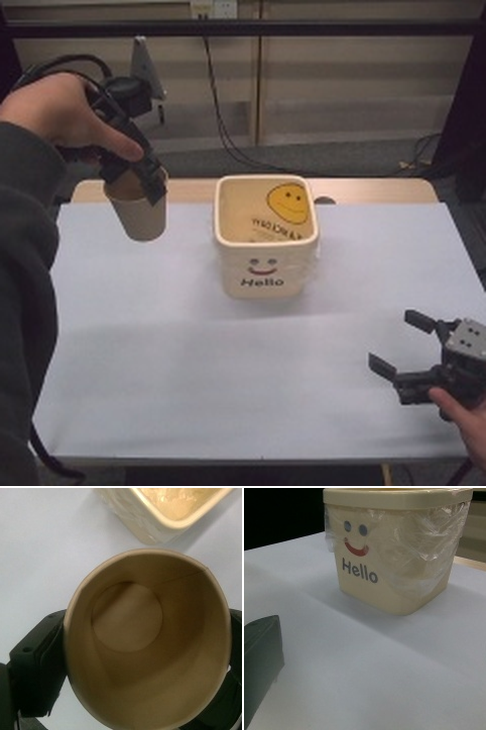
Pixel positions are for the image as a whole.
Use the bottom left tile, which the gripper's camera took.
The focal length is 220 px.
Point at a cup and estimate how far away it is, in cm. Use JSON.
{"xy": [147, 639], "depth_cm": 15.1}
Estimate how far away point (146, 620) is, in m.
0.152
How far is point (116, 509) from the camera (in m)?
0.299
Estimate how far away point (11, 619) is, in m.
0.361
